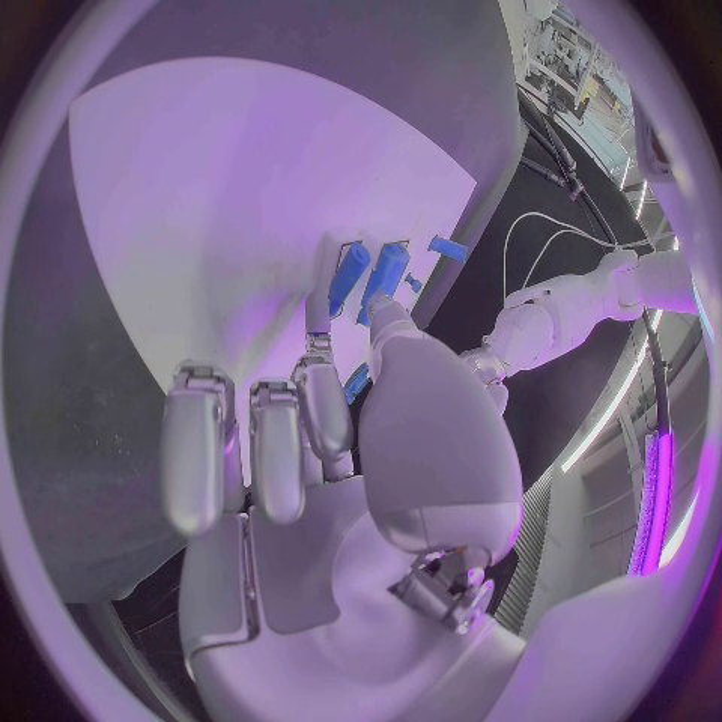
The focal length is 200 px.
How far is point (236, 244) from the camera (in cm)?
7.6
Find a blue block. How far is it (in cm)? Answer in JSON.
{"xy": [394, 259], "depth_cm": 13.6}
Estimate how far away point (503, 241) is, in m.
0.544
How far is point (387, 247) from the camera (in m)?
0.135
